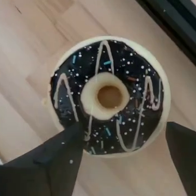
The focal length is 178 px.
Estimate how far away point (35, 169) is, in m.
0.051
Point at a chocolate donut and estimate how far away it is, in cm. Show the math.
Pixel: (109, 96)
Edge pixels: (62, 58), (158, 133)
Apparent size = √((158 − 62)² + (133 − 58)²) = 122 px
Actual size ≈ 7.7 cm
Depth = focal length × actual size / apparent size = 178 × 7.7 / 122 = 11.2 cm
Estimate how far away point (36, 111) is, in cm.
13.6
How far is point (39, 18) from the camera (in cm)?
13.8
